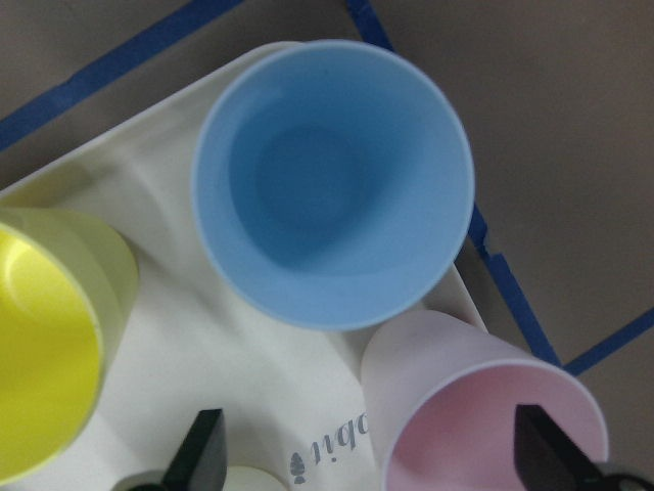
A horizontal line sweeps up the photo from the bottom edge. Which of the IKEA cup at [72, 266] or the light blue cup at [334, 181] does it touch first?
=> The IKEA cup.
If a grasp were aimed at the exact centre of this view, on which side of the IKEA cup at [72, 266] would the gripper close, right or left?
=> Right.
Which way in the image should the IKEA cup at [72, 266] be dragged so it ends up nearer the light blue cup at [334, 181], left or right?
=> Right.
